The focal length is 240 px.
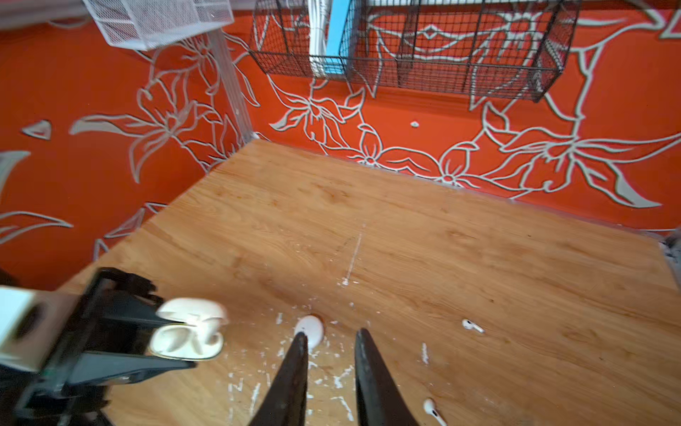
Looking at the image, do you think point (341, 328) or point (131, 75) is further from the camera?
point (131, 75)

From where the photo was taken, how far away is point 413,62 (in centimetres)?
48.6

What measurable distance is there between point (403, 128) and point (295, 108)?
355 millimetres

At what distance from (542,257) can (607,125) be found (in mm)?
263

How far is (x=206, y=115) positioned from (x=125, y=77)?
0.231 metres

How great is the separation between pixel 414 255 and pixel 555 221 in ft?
1.129

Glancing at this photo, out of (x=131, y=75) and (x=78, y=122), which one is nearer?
(x=78, y=122)

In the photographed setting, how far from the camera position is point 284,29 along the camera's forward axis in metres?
0.626

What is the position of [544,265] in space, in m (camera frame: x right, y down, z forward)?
(0.423, 0.111, 0.474)

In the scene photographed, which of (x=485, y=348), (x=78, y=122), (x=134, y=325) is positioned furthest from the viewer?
(x=78, y=122)

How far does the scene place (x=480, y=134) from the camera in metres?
0.572

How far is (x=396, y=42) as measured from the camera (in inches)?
21.12

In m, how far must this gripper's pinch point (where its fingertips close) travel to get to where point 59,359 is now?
0.229

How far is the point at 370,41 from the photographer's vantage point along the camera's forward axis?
1.832 ft

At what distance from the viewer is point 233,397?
363mm

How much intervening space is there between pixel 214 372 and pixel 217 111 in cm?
73.5

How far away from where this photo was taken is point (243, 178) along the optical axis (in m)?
0.753

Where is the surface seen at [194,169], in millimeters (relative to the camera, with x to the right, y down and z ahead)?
(-462, -113, 804)

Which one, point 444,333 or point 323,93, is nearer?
point 444,333

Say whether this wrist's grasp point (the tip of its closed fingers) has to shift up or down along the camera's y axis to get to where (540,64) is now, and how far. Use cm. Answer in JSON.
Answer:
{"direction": "up", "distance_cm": 28.2}

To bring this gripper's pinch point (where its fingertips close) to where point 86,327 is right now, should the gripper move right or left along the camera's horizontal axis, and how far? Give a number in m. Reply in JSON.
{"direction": "left", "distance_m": 0.196}

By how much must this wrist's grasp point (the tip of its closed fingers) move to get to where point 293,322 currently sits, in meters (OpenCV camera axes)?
(-0.069, 0.149, 0.340)

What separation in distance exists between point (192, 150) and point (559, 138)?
3.206 ft

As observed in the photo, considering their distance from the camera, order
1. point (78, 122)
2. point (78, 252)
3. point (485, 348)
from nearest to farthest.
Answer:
point (485, 348) < point (78, 122) < point (78, 252)

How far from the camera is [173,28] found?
0.518 m

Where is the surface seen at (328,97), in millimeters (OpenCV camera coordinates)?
(-10, -297, 703)

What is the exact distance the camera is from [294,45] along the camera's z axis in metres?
0.641
